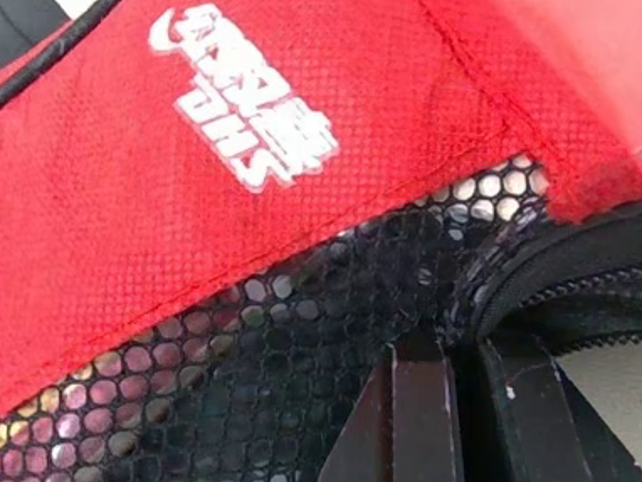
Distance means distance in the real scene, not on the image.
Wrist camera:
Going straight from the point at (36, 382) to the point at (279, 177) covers 5 centimetres.
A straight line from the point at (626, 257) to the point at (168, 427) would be 7 centimetres long.
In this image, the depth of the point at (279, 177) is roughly 11 centimetres.
